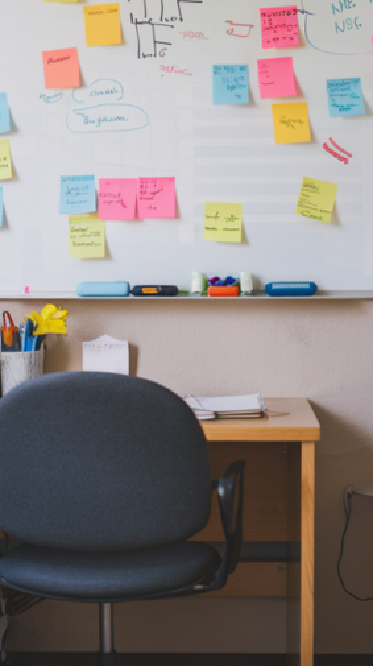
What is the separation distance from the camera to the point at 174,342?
7.81 feet

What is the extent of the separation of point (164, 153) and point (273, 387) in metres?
0.70

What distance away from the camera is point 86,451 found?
1636 millimetres

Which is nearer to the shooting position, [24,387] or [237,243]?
[24,387]

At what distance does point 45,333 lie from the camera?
225 centimetres

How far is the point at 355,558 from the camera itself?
8.08 ft

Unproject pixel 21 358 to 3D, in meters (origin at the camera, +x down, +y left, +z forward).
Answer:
(0.06, 0.42, 2.22)

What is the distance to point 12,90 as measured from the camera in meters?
2.29

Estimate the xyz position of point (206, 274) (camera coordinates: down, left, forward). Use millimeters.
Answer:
(-159, -53, 2351)

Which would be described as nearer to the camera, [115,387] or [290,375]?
[115,387]

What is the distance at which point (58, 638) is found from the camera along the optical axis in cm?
249

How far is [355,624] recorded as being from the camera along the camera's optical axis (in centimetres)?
247

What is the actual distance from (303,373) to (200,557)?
72 centimetres

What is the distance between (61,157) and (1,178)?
0.17 meters

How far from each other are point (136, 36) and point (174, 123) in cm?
26

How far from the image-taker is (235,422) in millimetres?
2021

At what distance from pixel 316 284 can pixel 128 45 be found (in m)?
0.82

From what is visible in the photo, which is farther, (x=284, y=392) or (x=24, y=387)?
(x=284, y=392)

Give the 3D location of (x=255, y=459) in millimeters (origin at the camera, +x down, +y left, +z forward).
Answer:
(334, -183, 2398)

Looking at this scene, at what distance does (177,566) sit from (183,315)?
78 cm

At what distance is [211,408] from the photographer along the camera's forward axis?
2102 millimetres
